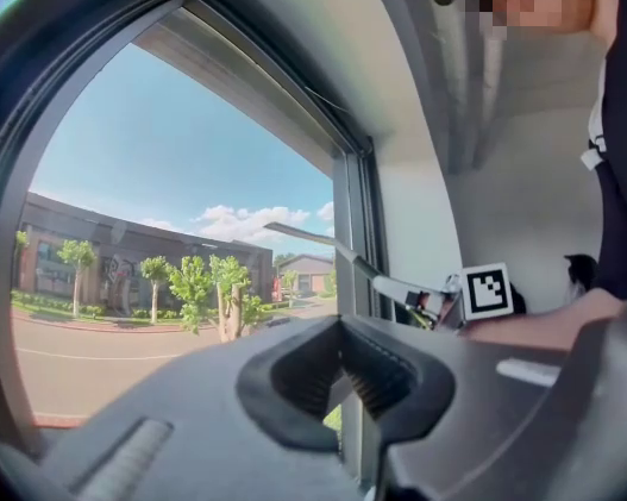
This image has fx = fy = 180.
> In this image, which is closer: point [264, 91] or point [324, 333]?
Point [324, 333].
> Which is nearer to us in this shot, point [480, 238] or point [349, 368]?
Point [349, 368].
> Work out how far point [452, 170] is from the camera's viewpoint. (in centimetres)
103.6 cm.
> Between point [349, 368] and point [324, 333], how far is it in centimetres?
3.4 cm.
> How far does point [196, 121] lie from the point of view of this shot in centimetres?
31.2 cm.
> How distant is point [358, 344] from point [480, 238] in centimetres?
135.3 cm.
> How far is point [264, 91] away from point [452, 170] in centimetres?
135.6 cm.
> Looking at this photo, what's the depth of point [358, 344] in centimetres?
8.9 cm.
